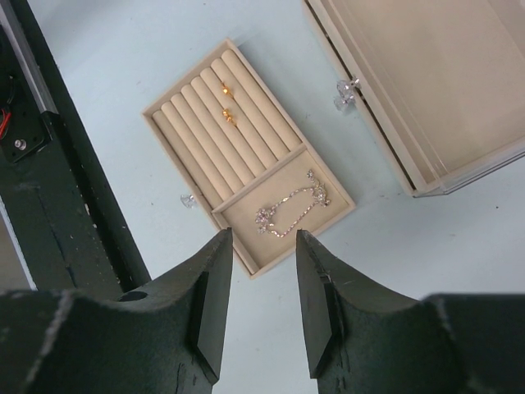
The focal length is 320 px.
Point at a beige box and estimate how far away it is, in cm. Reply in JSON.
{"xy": [241, 155], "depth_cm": 35.4}
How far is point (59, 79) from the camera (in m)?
0.435
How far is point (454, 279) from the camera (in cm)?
31.3
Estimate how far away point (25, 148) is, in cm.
42.9
